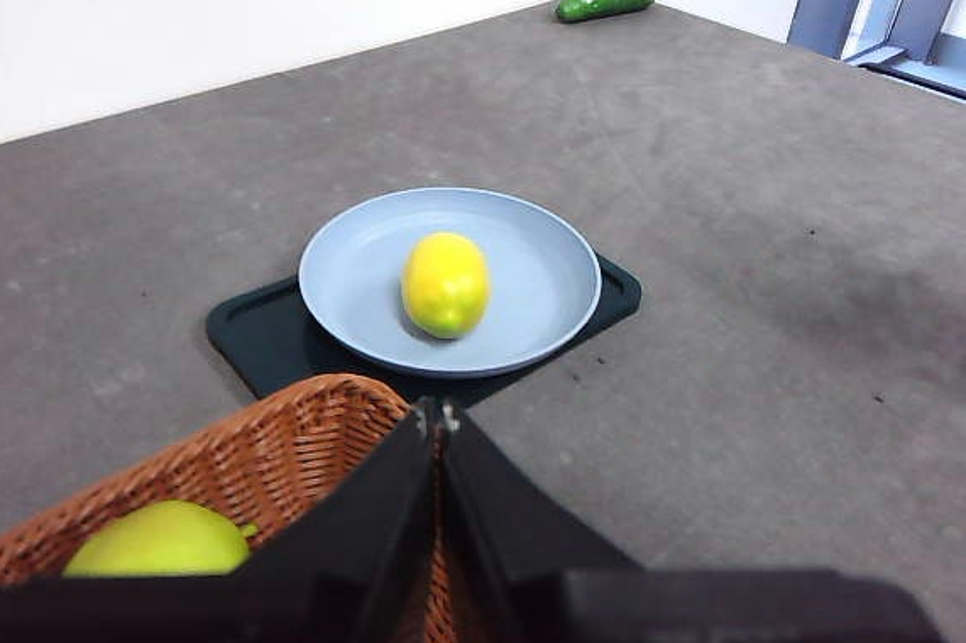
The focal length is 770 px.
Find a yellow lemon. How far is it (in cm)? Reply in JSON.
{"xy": [445, 285], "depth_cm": 46.3}
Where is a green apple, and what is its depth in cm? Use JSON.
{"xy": [163, 542], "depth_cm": 28.5}
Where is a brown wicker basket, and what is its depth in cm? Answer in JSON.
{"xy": [264, 456], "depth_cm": 36.8}
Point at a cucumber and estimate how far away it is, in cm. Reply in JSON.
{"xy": [606, 0], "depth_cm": 103.2}
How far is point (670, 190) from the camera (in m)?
0.675
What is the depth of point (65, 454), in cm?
42.1
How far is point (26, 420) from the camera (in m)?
0.441
